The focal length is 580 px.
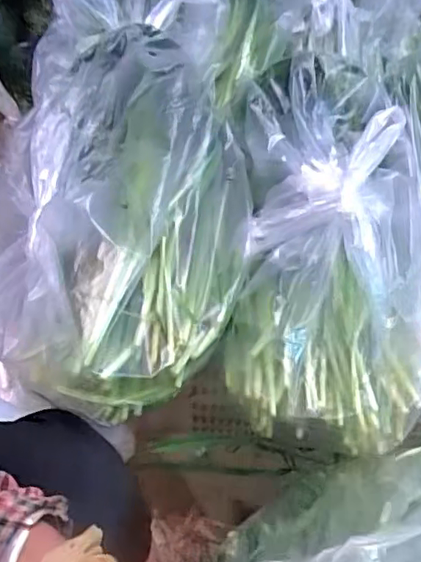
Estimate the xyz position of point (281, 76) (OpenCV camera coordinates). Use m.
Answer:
(0.068, -0.198, 0.568)

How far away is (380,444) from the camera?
40.6 cm

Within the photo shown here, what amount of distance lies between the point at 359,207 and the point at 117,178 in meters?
0.183

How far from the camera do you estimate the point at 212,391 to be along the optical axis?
644 millimetres

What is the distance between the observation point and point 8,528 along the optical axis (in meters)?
0.274

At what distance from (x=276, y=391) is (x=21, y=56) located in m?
0.986

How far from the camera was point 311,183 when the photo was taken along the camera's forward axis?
43.8 centimetres

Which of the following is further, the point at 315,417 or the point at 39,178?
the point at 39,178

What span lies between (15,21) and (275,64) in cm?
74.0

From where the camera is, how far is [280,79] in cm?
56.8

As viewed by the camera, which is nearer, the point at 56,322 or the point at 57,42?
the point at 56,322

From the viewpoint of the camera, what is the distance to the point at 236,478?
80.6 cm

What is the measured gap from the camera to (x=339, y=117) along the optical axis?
52.3 centimetres

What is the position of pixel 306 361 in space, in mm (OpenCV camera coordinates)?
(66, 55, 407)

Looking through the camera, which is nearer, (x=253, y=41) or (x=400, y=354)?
(x=400, y=354)

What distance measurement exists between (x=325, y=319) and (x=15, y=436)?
23.4cm

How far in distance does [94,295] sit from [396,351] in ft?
0.694

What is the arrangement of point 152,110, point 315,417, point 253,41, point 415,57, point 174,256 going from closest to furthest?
point 315,417, point 174,256, point 152,110, point 415,57, point 253,41

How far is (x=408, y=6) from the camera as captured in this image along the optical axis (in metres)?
0.657

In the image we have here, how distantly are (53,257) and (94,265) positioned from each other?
1.89 inches

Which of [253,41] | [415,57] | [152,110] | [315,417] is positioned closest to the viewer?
[315,417]

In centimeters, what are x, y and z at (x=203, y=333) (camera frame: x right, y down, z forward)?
(-0.5, 3.7, 41.9)

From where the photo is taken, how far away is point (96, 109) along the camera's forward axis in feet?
1.769
